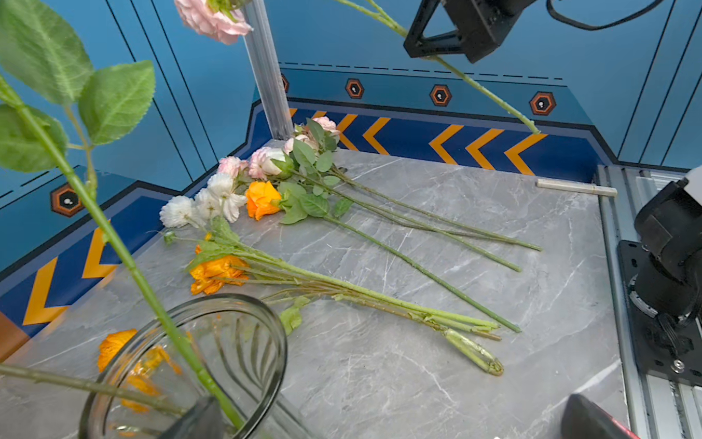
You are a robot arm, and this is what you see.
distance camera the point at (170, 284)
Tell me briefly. Somewhere near 56.0 centimetres.
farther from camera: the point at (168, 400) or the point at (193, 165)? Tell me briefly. Looks like the point at (193, 165).
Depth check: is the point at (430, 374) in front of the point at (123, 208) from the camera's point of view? Yes.
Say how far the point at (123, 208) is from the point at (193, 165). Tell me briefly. Close to 14.9 centimetres.
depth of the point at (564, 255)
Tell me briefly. Looks like 48.0 centimetres.
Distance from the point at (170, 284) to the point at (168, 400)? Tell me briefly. About 38.1 centimetres, straight-line.
